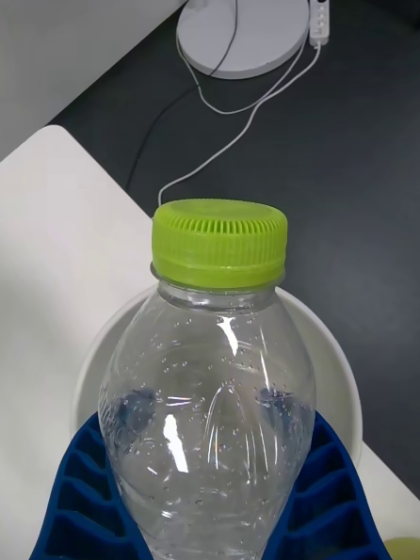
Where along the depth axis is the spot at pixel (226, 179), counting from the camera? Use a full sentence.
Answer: The spot at pixel (226, 179) is at a depth of 4.7 ft.
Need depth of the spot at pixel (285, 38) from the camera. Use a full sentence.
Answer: In this image, the depth of the spot at pixel (285, 38) is roughly 5.0 ft.
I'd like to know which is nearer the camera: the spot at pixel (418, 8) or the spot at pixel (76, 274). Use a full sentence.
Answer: Between the spot at pixel (418, 8) and the spot at pixel (76, 274), the one closer to the camera is the spot at pixel (76, 274).
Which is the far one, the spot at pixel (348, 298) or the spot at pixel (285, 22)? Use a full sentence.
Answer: In terms of distance to the camera, between the spot at pixel (348, 298) and the spot at pixel (285, 22) the larger belongs to the spot at pixel (285, 22).
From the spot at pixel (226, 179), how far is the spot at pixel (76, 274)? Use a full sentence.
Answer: The Euclidean distance from the spot at pixel (226, 179) to the spot at pixel (76, 274) measures 3.2 ft.
